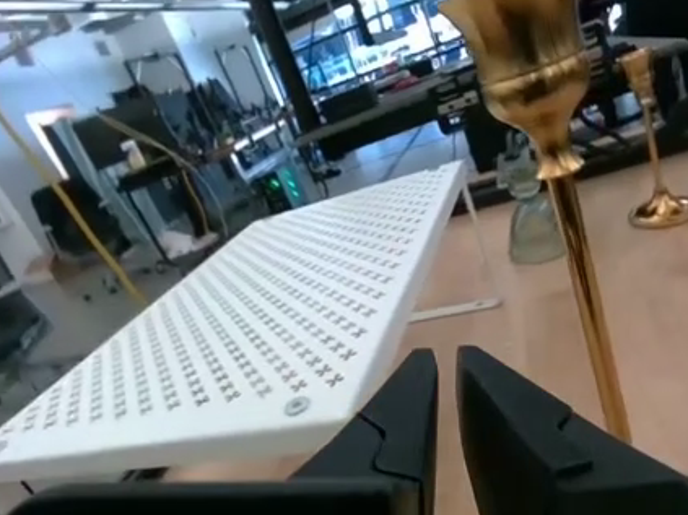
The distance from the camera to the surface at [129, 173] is 471.9 centimetres.
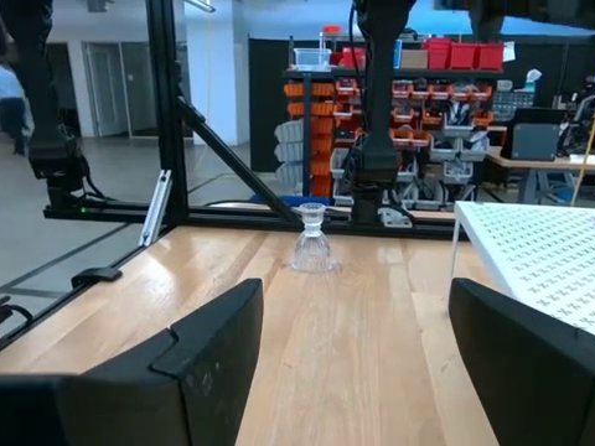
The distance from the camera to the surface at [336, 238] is 72.0 centimetres.
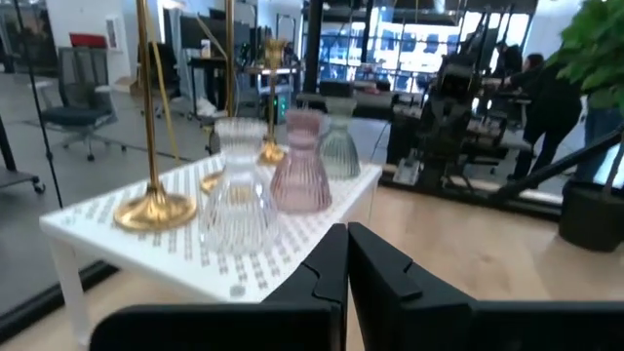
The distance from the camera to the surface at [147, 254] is 22.6 centimetres.
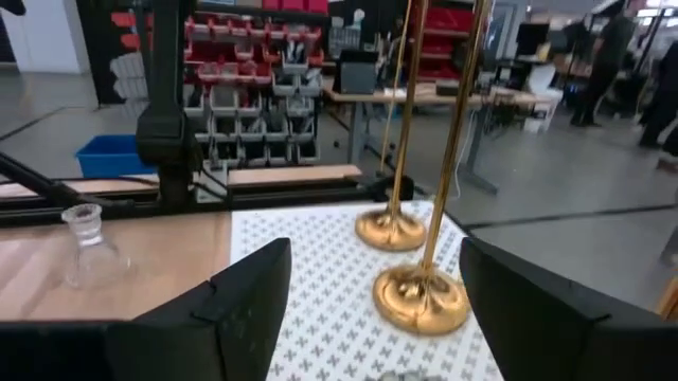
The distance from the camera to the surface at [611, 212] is 268.7 centimetres.
